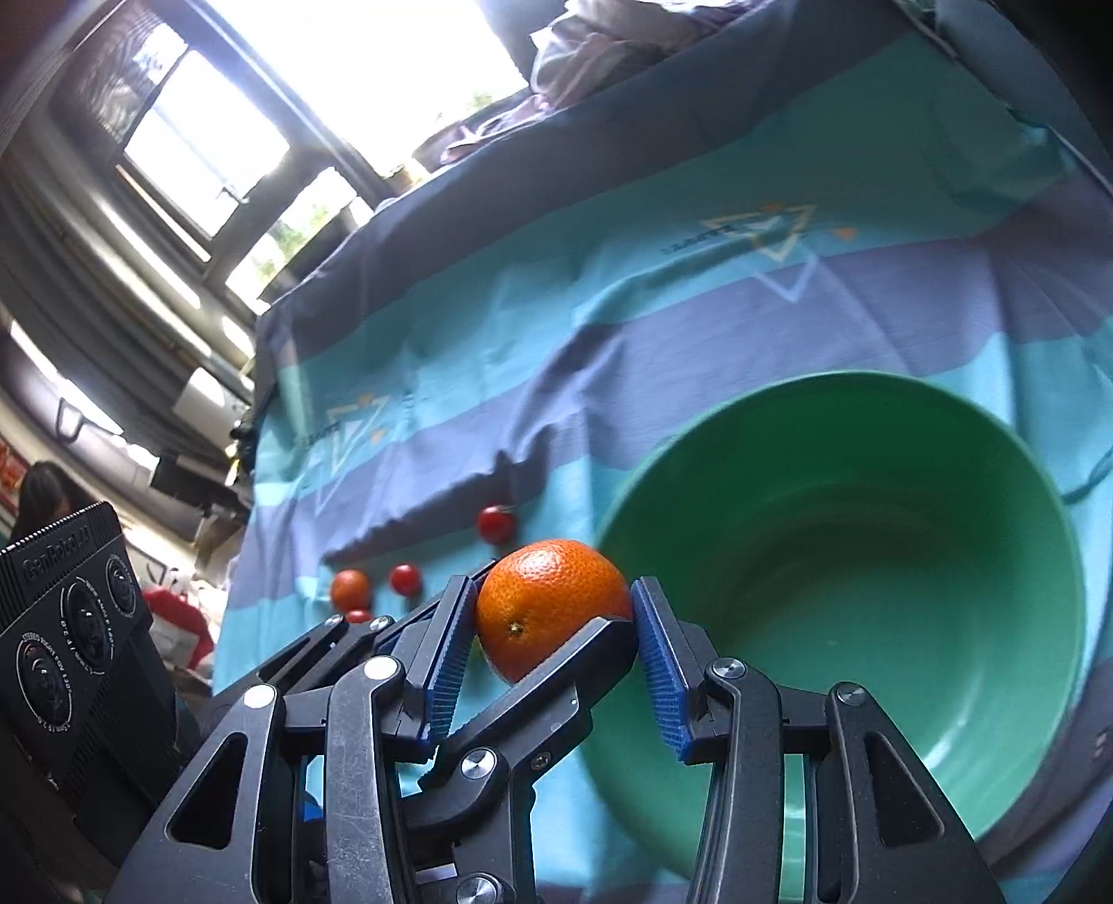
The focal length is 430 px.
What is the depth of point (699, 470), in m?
0.19
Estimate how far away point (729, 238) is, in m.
0.36
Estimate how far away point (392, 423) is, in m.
0.51
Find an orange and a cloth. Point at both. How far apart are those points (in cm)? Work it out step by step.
Orange: pixel (547, 588), depth ≈ 10.3 cm
Cloth: pixel (805, 192), depth ≈ 34.4 cm
Difference in the image plane ≈ 45.0 cm
Depth difference = 34.4 − 10.3 = 24.1 cm
Straight-line distance = √(difference in the image plane² + depth difference²) = √(45.0² + 24.1²) = 51.0 cm
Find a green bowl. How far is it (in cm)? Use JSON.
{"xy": [863, 528], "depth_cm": 17.4}
